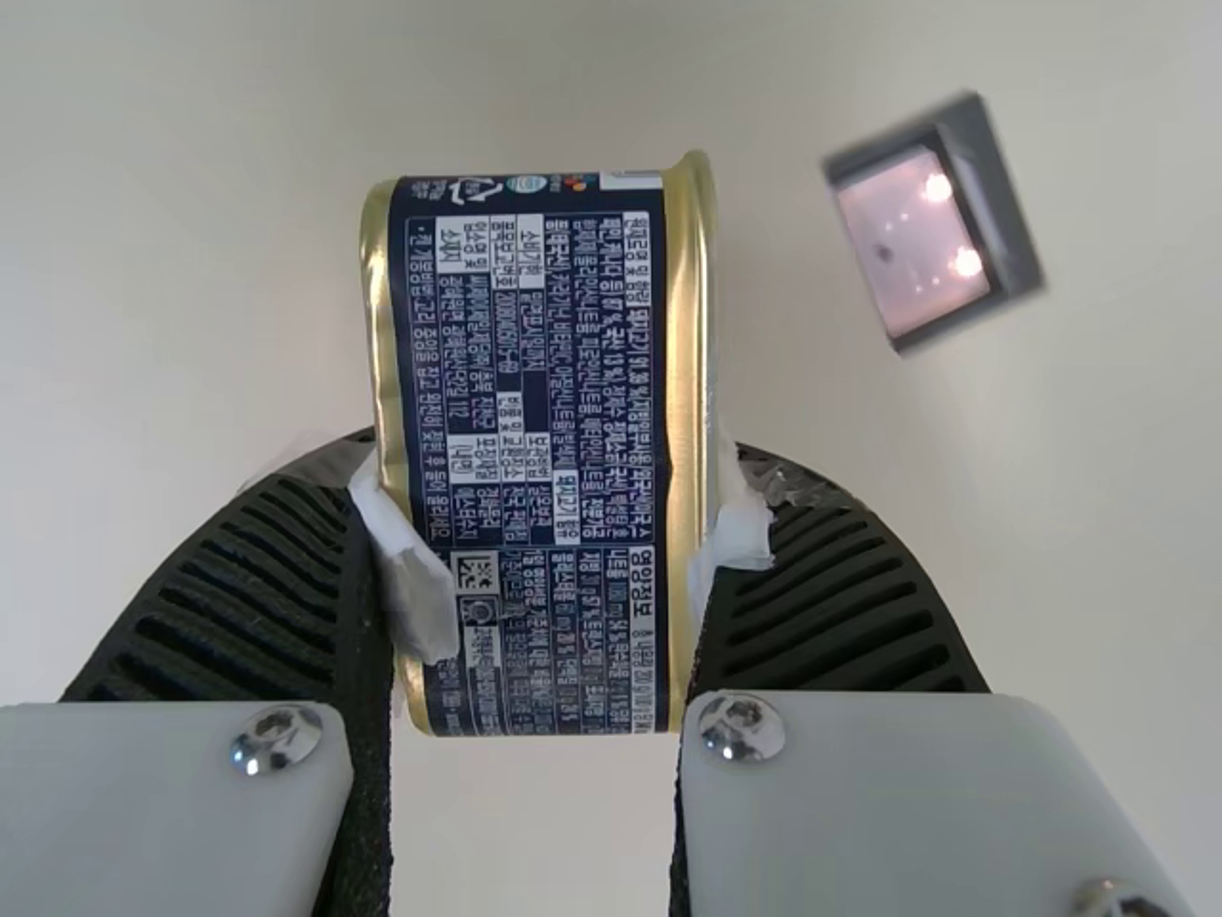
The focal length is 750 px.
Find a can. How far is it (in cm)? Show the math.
Pixel: (541, 319)
Edges: (532, 174), (580, 732)
Size in the image = √((580 - 532)² + (732 - 174)²) = 560 px
True size ≈ 8.0 cm
Depth = focal length × true size / size in the image = 750 × 8.0 / 560 = 10.7 cm
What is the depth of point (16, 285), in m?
0.20
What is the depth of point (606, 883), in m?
0.24
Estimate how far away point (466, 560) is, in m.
0.11
